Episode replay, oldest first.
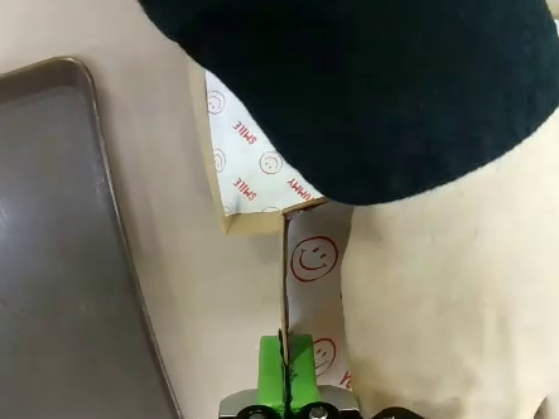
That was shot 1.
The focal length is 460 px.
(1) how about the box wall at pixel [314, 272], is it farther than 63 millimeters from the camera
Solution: Yes.
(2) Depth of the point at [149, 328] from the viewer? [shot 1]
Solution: Around 376 millimeters.
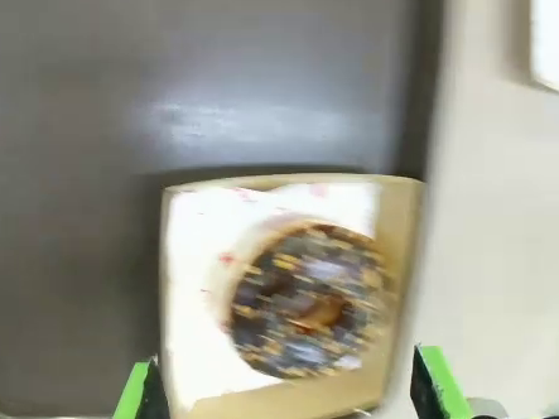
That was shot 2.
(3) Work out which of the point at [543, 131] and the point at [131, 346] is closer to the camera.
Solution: The point at [131, 346].
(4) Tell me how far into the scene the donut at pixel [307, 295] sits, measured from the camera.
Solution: Around 235 millimeters.
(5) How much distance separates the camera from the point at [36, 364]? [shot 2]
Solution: Around 229 millimeters.
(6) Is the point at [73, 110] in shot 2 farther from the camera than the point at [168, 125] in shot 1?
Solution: No.
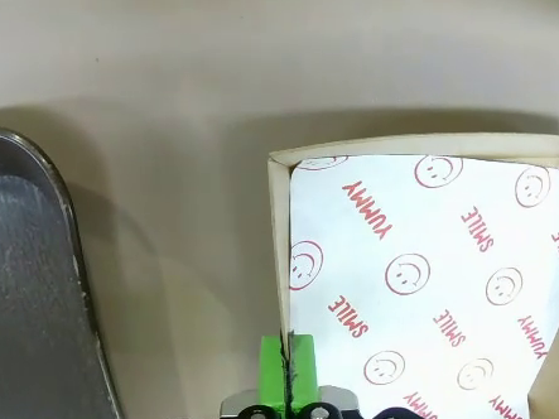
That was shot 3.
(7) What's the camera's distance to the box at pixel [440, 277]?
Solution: Around 157 millimeters.
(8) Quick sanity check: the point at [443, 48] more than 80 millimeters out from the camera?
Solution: Yes.
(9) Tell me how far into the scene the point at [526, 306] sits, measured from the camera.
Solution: Around 164 millimeters.
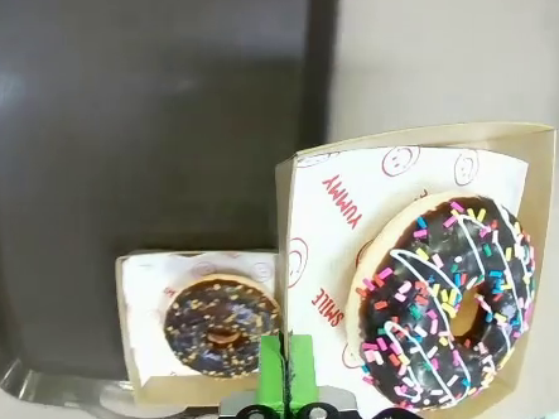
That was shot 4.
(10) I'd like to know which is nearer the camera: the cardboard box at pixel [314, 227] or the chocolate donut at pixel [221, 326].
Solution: The cardboard box.
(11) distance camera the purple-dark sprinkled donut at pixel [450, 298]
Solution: Around 154 millimeters.
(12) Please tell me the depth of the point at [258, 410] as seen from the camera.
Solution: Around 102 millimeters.
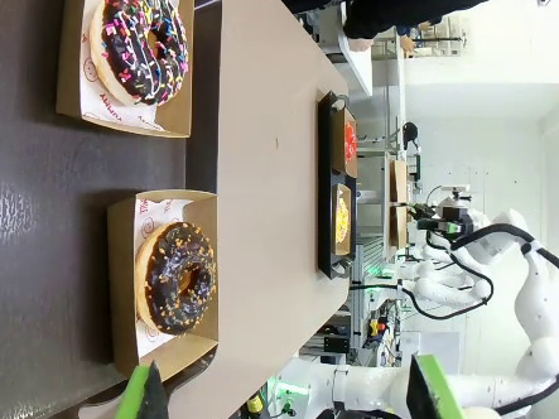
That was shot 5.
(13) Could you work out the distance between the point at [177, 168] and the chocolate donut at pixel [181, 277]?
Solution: Around 108 millimeters.
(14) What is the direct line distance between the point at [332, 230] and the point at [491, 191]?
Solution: Around 3977 millimeters.
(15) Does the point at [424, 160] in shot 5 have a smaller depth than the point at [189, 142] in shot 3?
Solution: No.
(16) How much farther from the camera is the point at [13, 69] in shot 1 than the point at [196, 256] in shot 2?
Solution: 73 millimeters.
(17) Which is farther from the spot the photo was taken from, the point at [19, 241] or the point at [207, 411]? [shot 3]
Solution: The point at [207, 411].
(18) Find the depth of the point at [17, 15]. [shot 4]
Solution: Around 279 millimeters.
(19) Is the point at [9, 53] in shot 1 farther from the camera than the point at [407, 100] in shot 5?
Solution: No.
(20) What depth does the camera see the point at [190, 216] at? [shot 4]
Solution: Around 345 millimeters.
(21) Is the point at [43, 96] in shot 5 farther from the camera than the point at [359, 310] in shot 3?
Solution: Yes.
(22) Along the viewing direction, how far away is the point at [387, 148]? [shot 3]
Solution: Around 139 millimeters.
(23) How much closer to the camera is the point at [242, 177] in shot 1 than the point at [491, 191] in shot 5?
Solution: 3940 millimeters.
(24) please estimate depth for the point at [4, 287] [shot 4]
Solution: Around 345 millimeters.
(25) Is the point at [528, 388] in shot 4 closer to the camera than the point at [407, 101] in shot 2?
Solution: No.
